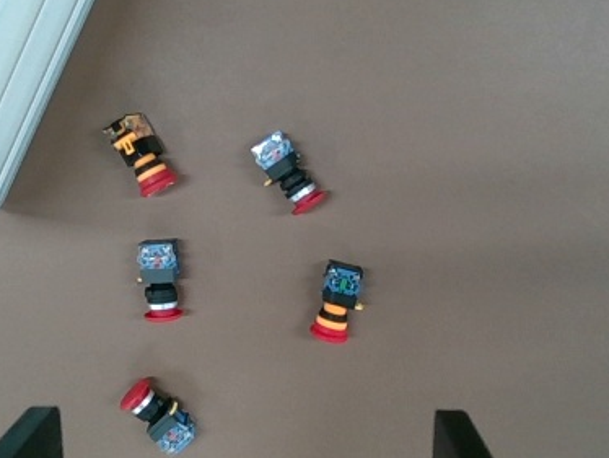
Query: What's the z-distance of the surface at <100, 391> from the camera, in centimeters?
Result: 65.3
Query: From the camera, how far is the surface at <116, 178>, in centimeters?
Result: 61.2
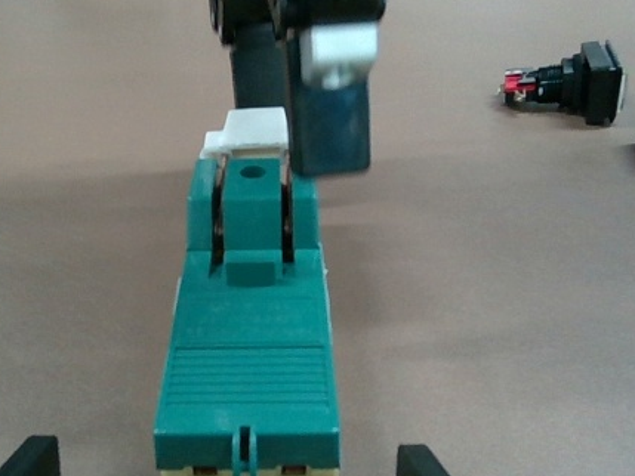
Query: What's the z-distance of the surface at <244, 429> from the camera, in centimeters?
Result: 13.0
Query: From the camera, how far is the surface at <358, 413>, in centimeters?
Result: 16.9
